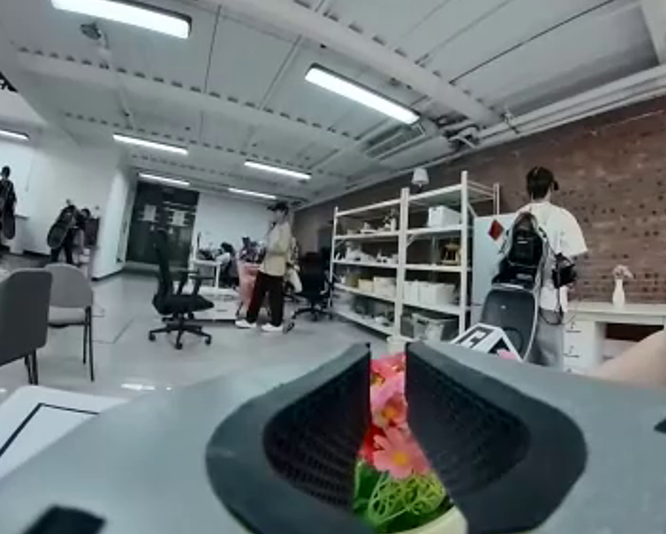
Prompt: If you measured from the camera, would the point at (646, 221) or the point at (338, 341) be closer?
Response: point at (646, 221)

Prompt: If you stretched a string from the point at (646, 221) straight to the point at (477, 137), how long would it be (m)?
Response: 2.03

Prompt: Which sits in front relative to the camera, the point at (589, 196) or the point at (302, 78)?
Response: point at (589, 196)

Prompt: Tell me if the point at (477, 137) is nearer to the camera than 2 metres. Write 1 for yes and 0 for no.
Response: 0

